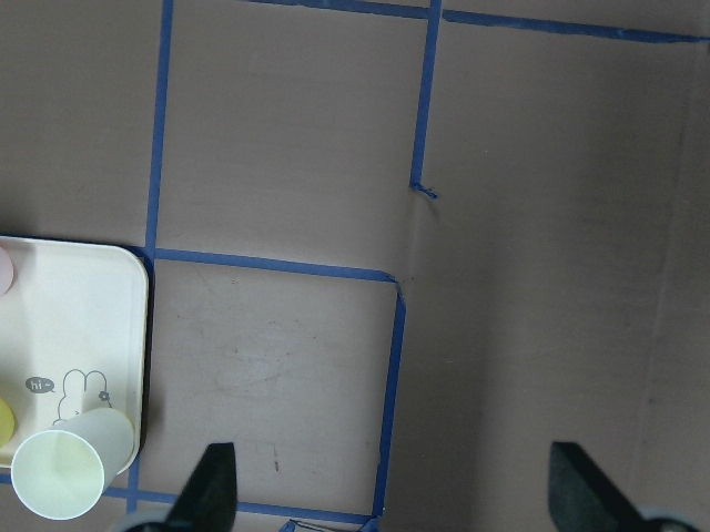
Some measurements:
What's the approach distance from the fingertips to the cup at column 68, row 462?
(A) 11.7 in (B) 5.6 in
A
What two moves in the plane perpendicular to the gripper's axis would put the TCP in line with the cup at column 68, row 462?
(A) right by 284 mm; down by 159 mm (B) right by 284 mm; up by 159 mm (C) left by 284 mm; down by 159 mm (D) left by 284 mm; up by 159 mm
C
